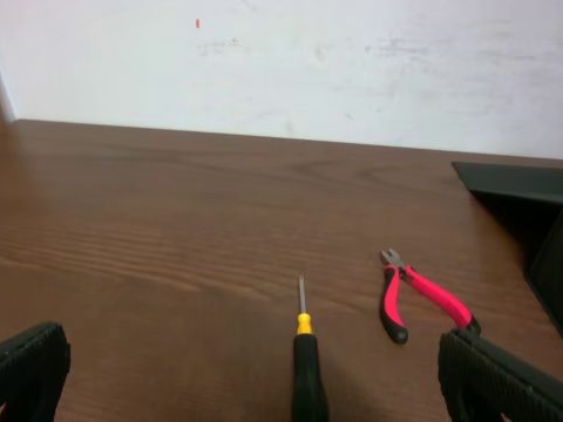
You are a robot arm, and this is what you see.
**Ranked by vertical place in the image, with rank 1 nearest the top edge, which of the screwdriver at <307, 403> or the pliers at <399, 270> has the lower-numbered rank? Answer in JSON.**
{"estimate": "the pliers"}

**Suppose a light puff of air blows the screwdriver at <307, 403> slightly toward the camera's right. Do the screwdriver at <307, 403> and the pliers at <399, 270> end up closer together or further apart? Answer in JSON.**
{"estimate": "closer together"}

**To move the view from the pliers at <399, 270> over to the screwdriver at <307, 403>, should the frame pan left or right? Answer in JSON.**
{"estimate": "left"}

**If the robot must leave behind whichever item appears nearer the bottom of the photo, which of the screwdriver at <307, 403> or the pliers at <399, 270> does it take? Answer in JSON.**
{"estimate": "the pliers"}

